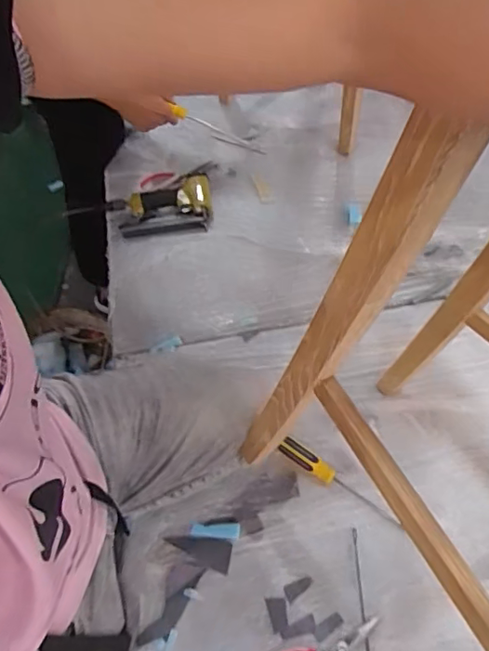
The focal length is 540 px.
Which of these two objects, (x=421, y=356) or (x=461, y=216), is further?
(x=461, y=216)

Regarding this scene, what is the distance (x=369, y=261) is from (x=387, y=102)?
923 mm

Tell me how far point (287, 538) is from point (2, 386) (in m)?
0.621

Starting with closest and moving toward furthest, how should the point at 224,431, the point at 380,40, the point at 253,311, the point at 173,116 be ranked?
1. the point at 380,40
2. the point at 224,431
3. the point at 253,311
4. the point at 173,116

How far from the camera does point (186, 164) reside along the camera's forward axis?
3.996ft

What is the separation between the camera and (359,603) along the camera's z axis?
74.7 centimetres

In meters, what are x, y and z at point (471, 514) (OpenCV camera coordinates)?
(0.342, 0.284, 0.792)

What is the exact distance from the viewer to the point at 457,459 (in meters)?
0.832

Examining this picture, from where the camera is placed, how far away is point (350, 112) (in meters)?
1.167

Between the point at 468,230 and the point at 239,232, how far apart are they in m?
0.463

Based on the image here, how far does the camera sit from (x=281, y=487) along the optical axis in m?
0.833

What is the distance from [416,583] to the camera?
0.746m

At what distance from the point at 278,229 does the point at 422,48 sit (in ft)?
2.949

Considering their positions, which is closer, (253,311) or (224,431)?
(224,431)

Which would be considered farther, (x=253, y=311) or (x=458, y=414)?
(x=253, y=311)

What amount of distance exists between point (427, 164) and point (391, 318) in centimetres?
63.6

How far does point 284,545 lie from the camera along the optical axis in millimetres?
794

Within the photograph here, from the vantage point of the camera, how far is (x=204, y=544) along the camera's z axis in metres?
0.803

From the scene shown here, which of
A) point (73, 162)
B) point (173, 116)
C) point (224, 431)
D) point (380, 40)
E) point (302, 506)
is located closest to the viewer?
point (380, 40)

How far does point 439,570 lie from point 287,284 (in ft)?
2.095

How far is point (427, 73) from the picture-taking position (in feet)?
0.725

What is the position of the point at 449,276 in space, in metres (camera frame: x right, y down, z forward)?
(0.400, -0.097, 1.024)

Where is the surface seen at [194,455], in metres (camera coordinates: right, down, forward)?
(-0.065, 0.173, 0.727)
